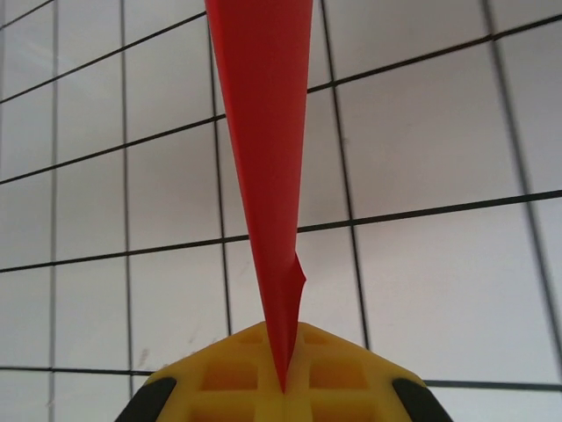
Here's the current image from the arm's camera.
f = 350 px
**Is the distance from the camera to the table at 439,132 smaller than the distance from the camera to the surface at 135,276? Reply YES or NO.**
YES

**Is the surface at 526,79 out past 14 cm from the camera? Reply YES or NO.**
YES

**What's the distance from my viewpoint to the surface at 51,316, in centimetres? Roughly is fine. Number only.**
34

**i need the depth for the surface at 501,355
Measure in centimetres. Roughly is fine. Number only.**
19

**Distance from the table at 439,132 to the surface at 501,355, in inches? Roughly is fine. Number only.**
5

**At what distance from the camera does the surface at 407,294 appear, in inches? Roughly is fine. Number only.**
8

